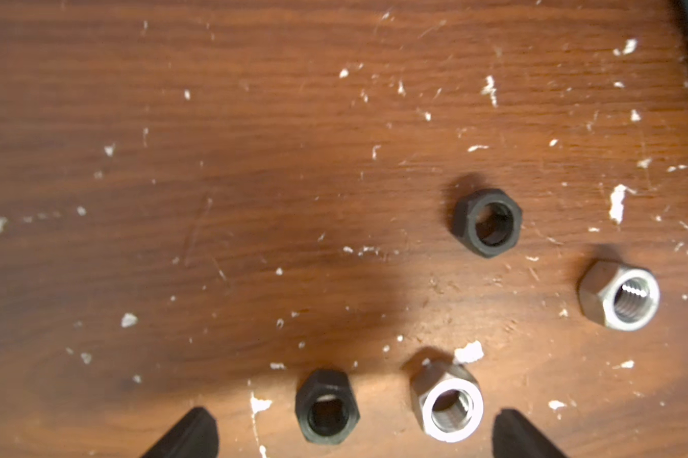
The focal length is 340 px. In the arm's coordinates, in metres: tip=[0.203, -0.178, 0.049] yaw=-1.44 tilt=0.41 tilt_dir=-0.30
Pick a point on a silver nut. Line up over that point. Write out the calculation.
Silver nut: pixel (446, 408)
Going straight down, the gripper lands at: (334, 359)
Offset right in the image ~ 0.042 m
Offset up in the image ~ -0.020 m
Image right, in the arm's axes = (cos(yaw), sin(yaw)) = (cos(-1.44), sin(-1.44)) = (0.130, -0.991)
Image up, in the arm's axes = (-sin(yaw), cos(yaw)) = (0.991, 0.130)
Move = offset right * image right + offset up * image up = 0.042 * (0.130, -0.991) + (-0.020) * (0.991, 0.130) = (-0.014, -0.044) m
Goal = tip + move = (0.203, -0.178) + (-0.014, -0.044) = (0.189, -0.222) m
Length of the move = sqrt((-0.014)**2 + (-0.044)**2) = 0.046 m
Lined up already (within 0.02 m)? 0.046 >= 0.02, so no
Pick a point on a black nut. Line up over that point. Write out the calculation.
Black nut: pixel (326, 412)
Going straight down, the gripper lands at: (334, 359)
Offset right in the image ~ -0.003 m
Offset up in the image ~ -0.016 m
Image right, in the arm's axes = (cos(yaw), sin(yaw)) = (cos(-1.44), sin(-1.44)) = (0.130, -0.991)
Image up, in the arm's axes = (-sin(yaw), cos(yaw)) = (0.991, 0.130)
Move = offset right * image right + offset up * image up = -0.003 * (0.130, -0.991) + (-0.016) * (0.991, 0.130) = (-0.016, 0.001) m
Goal = tip + move = (0.203, -0.178) + (-0.016, 0.001) = (0.187, -0.177) m
Length of the move = sqrt((-0.016)**2 + 0.001**2) = 0.016 m
Lined up already (within 0.02 m)? 0.016 < 0.02, so yes
